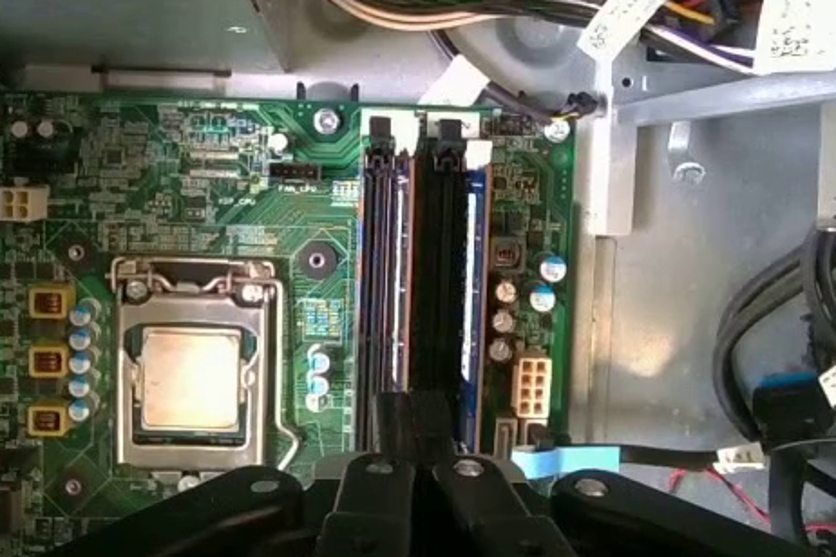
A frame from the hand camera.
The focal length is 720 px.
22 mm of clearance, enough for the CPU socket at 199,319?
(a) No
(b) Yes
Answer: a
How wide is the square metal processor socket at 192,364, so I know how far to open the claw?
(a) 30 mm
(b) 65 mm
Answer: a
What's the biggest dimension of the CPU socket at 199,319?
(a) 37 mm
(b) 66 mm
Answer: b
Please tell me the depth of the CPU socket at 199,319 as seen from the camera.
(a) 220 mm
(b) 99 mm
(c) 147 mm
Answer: a
